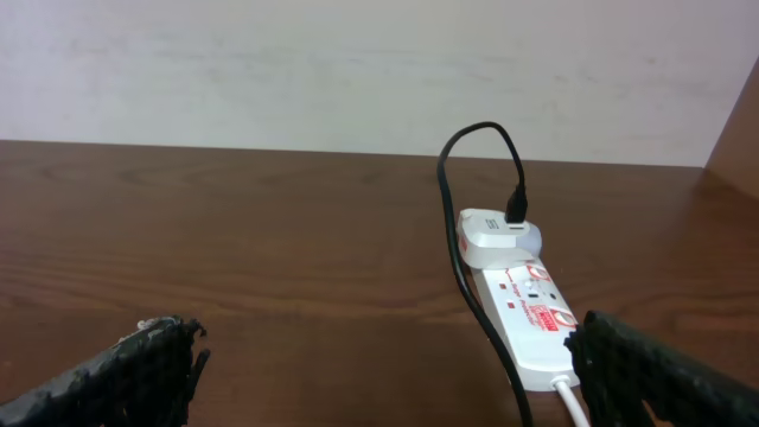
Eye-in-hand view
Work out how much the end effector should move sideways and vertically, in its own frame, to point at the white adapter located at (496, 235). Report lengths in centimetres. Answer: 10.3 centimetres right, then 8.6 centimetres down.
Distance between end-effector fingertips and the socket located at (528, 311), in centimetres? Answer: 24.1 centimetres.
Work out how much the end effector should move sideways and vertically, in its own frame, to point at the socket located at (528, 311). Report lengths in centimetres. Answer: 11.8 centimetres right, then 12.4 centimetres down.
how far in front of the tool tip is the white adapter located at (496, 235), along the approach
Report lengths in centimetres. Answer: 22.4 centimetres.
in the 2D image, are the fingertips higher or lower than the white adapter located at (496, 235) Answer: Lower.
